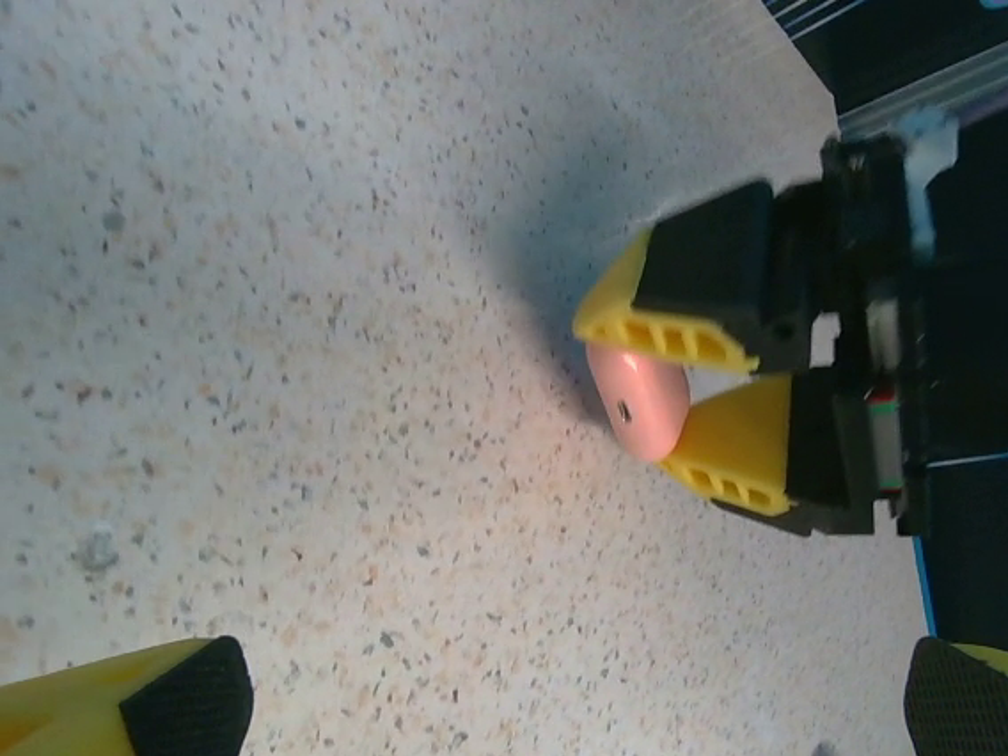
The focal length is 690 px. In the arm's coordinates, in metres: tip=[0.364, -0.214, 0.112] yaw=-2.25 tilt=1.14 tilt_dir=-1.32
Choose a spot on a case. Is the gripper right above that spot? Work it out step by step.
Case: at (641, 396)
Where the gripper would land: (226, 672)
Gap right in the picture ≈ 0.104 m
Gap up in the picture ≈ 0.088 m
Picture right, in the arm's axes = (cos(yaw), sin(yaw)) = (cos(-2.25), sin(-2.25)) = (-0.628, -0.778)
Picture up, in the arm's axes = (-sin(yaw), cos(yaw)) = (0.778, -0.628)
Move = gap right × picture right + gap up × picture up = 0.104 × (-0.628, -0.778) + 0.088 × (0.778, -0.628) = (0.003, -0.136) m
Goal = tip + move = (0.364, -0.214) + (0.003, -0.136) = (0.367, -0.350) m
Distance to move = √(0.003² + (-0.136)²) = 0.136 m
Lined up (within 0.02 m)? 0.136 ≥ 0.02, so no
